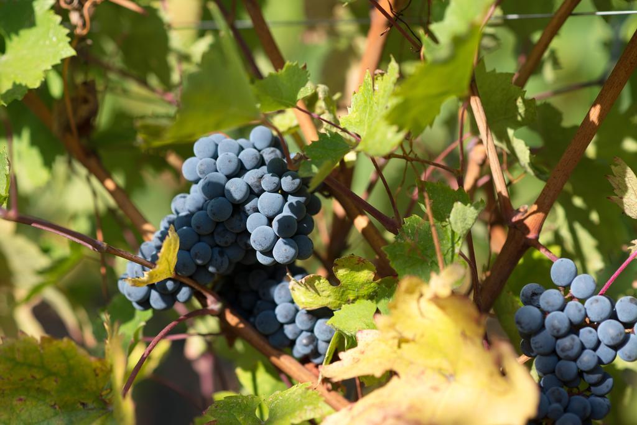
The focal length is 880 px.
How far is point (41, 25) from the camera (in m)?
0.56
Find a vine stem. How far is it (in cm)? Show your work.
Pixel: (157, 340)
Edges: (122, 389), (209, 308)
Span in the image = √((209 − 122)² + (389 − 308)²) = 119 px
Real span ≈ 6.8 cm
Depth = focal length × real span / span in the image = 880 × 6.8 / 119 = 50.3 cm
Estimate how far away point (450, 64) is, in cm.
37.8
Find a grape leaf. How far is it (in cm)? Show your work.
Pixel: (341, 293)
Edges: (292, 297), (393, 277)
Span in the image = √((393 − 292)² + (297 − 277)²) = 103 px
Real span ≈ 5.7 cm
Depth = focal length × real span / span in the image = 880 × 5.7 / 103 = 48.7 cm
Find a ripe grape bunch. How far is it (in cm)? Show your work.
Pixel: (229, 217)
Edges: (131, 301), (286, 167)
Span in the image = √((286 − 131)² + (301 − 167)²) = 205 px
Real span ≈ 11.6 cm
Depth = focal length × real span / span in the image = 880 × 11.6 / 205 = 49.8 cm
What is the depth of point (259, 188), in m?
0.50
